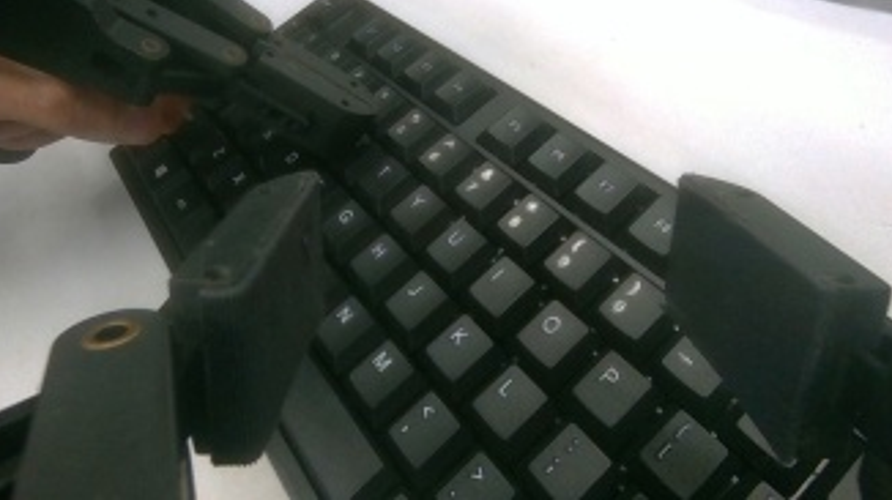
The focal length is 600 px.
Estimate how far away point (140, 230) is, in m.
0.24
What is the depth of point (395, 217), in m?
0.18
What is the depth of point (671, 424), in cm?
12.6
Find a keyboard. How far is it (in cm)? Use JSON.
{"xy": [504, 378], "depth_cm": 14.1}
